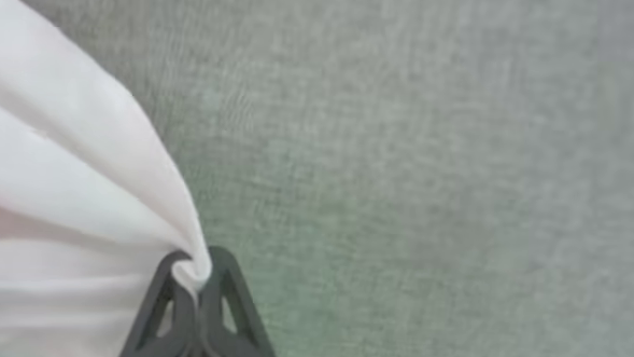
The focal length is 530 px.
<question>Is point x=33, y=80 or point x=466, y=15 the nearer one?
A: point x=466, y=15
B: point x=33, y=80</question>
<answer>B: point x=33, y=80</answer>
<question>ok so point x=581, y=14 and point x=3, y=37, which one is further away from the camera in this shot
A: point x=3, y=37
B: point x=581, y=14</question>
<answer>B: point x=581, y=14</answer>
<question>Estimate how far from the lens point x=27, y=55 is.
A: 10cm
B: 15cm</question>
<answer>A: 10cm</answer>
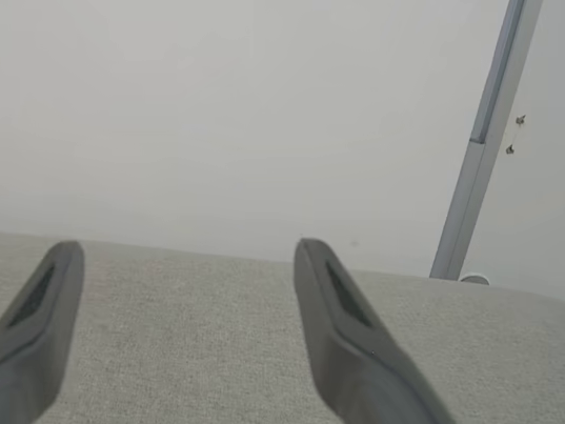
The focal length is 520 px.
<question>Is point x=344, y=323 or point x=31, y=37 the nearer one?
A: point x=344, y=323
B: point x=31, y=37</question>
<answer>A: point x=344, y=323</answer>
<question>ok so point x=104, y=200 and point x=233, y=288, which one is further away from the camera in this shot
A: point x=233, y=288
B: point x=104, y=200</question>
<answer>B: point x=104, y=200</answer>
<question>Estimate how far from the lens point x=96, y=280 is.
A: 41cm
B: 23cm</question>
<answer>A: 41cm</answer>
